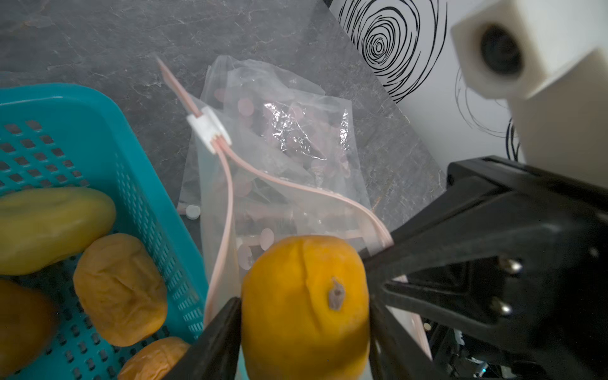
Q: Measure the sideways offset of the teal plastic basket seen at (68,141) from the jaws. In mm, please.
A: 196 mm left.
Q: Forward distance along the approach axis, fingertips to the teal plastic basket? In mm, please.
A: 115 mm.
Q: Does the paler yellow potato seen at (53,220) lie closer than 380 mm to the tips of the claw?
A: Yes.
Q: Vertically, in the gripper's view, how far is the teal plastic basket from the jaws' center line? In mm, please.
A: 43 mm up.
